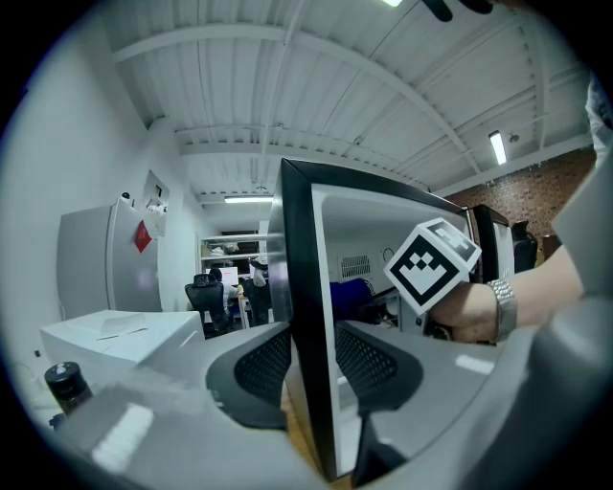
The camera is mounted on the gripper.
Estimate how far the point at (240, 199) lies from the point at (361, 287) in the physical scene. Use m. 2.95 meters
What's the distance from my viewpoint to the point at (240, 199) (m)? 2.58 meters
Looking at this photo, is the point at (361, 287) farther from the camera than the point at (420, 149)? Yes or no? no
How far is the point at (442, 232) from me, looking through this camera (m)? 0.12 meters
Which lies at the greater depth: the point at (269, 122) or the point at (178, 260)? the point at (178, 260)
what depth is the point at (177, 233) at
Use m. 1.66 meters
